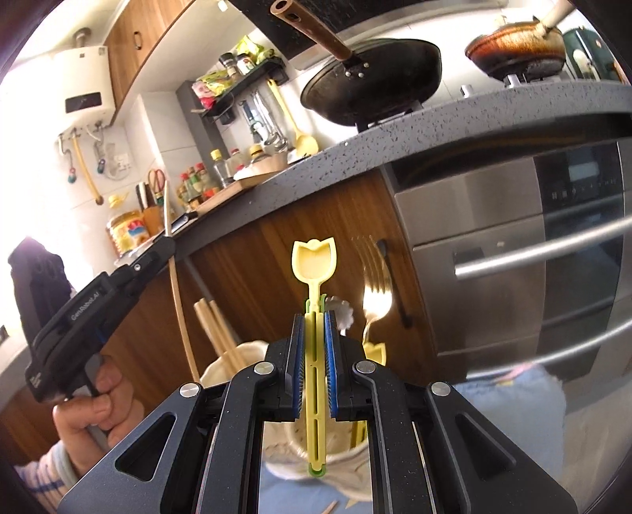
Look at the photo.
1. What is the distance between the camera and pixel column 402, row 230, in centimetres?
30.9 cm
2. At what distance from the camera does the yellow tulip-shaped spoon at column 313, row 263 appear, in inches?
5.2 in
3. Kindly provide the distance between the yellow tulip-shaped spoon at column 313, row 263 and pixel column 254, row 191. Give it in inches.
9.6 in
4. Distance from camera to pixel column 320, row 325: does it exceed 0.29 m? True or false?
false
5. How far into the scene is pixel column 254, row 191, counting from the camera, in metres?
0.336 m
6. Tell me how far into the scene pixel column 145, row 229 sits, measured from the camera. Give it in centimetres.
78.9 cm
